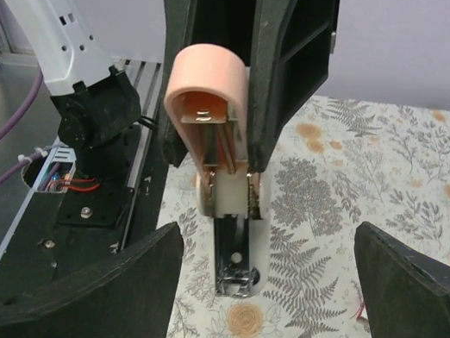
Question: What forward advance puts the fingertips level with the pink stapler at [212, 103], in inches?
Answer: 0.2 in

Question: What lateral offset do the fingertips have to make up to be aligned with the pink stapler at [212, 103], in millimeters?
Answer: 16 mm left

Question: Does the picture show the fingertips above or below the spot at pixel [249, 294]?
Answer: above

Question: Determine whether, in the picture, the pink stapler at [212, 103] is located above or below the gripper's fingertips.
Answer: above

